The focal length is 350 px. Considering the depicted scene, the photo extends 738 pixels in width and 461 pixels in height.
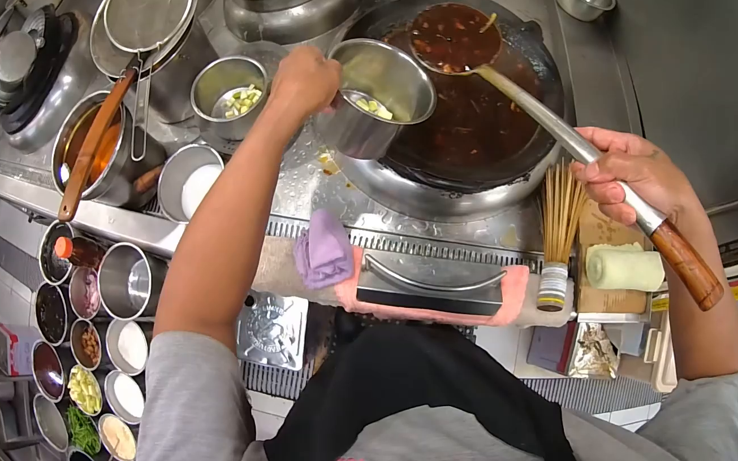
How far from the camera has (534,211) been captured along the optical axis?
2.232 feet

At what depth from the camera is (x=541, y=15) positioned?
77.1 centimetres

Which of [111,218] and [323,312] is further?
[323,312]

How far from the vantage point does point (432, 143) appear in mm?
587

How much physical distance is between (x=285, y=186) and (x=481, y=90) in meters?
0.431

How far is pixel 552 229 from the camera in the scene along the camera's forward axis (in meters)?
0.591

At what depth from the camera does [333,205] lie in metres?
0.689

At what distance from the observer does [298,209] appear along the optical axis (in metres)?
0.685

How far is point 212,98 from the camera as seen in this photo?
660 millimetres

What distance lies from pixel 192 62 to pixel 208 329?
0.614 meters

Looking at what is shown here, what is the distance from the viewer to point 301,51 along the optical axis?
0.349 meters

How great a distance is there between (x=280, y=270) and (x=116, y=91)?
1.557ft

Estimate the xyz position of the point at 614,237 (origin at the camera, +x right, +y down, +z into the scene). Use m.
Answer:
(0.512, 0.026, 0.597)

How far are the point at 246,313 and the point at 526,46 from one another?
103.3cm

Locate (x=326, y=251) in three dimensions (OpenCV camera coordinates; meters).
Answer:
(-0.067, 0.033, 0.549)

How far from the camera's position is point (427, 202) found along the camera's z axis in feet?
2.292

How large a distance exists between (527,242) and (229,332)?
0.611 m

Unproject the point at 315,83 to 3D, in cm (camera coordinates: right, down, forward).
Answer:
(-5.6, -15.2, 33.6)

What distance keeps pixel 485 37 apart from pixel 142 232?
74.4 centimetres

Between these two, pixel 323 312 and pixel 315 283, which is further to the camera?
pixel 323 312
